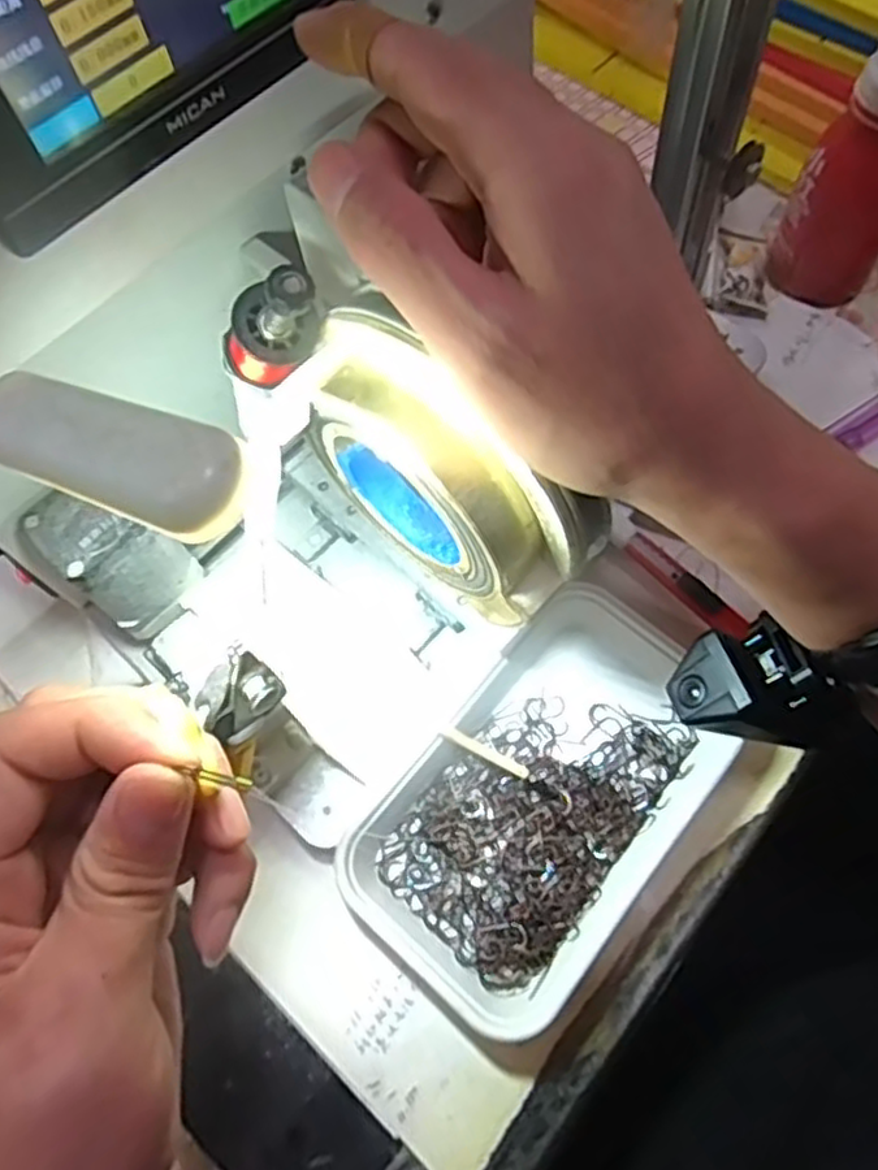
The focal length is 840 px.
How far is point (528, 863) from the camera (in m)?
0.351
